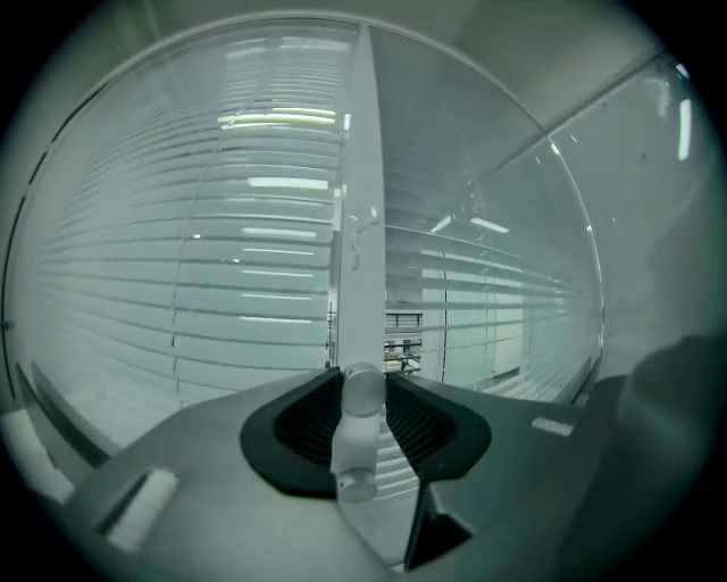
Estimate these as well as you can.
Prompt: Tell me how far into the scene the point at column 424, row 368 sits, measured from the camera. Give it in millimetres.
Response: 147

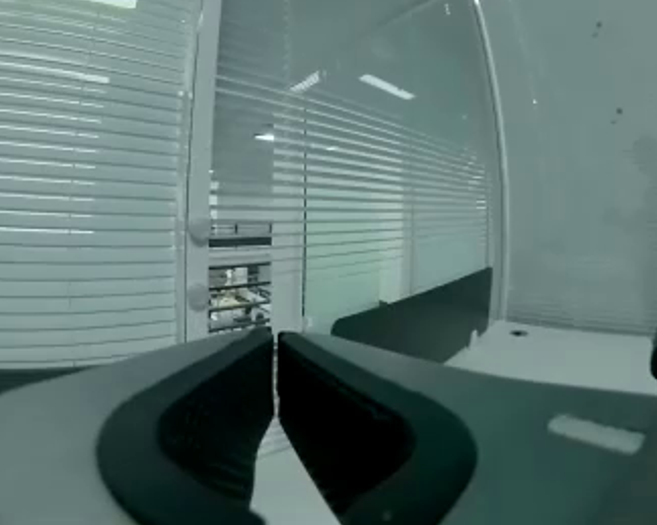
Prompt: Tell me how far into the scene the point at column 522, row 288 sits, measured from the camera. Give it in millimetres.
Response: 1255

